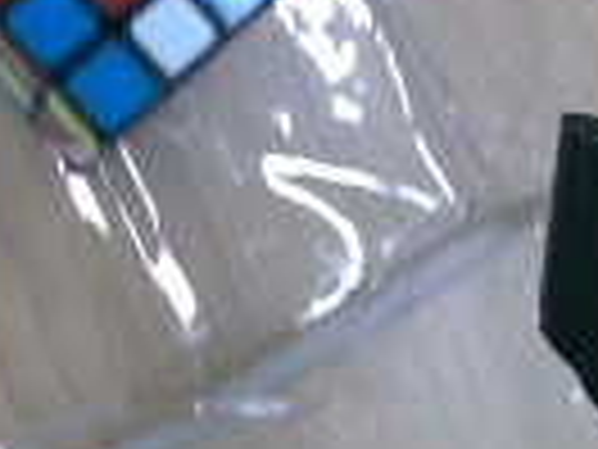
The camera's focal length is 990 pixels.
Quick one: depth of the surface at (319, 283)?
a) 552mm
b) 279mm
b
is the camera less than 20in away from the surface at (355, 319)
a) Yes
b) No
a
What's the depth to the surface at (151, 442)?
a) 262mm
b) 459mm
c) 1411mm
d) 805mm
a
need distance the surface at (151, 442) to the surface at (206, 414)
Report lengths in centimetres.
1.6cm
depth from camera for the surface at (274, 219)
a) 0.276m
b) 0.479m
a
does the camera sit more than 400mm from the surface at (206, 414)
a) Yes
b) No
b
